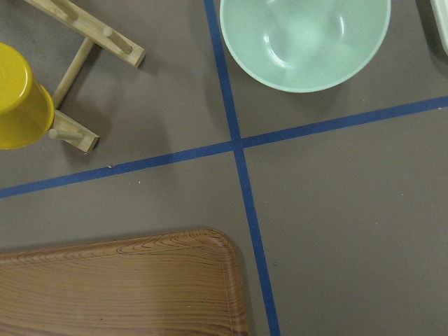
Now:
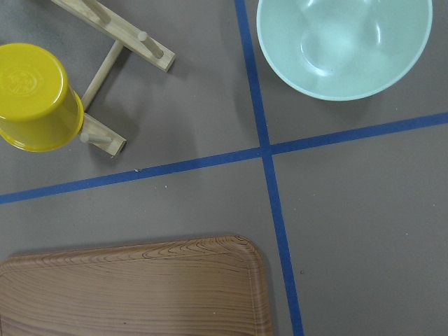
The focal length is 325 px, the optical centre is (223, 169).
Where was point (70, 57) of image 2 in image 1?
[41, 55]
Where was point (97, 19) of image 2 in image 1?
[65, 15]
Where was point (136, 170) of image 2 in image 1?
[110, 166]
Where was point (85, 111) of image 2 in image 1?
[57, 108]
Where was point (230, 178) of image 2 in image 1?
[203, 173]
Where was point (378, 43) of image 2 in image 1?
[342, 36]
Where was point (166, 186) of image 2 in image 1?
[139, 182]
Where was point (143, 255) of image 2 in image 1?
[118, 250]
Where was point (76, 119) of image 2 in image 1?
[46, 116]
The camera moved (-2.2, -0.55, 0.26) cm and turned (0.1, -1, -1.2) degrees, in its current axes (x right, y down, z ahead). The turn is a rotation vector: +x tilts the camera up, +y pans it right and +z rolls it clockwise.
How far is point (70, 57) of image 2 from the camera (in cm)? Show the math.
In image 1: (41, 55)
Lens distortion: small
Corrected for the turn = (41, 55) rotated by (-0.1, 1, 1.2) degrees = (51, 53)
Parallax in x = 51 - 70 = -19 px
Pixels from centre = 51 - 223 = -172 px
Depth = (focal length * move right - pixels from centre * move ahead) / parallax = (325 * (-2.2) - (-172) * 0.26) / (-19) = (-715 - (-44.72)) / (-19) = -670.28 / (-19) = 35.3 cm
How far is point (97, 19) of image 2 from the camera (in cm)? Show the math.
In image 1: (65, 15)
Lens distortion: small
Corrected for the turn = (65, 15) rotated by (-0.1, 1, 1.2) degrees = (75, 14)
Parallax in x = 75 - 97 = -22 px
Pixels from centre = 75 - 223 = -148 px
Depth = (focal length * move right - pixels from centre * move ahead) / parallax = (325 * (-2.2) - (-148) * 0.26) / (-22) = (-715 - (-38.48)) / (-22) = -676.52 / (-22) = 30.8 cm
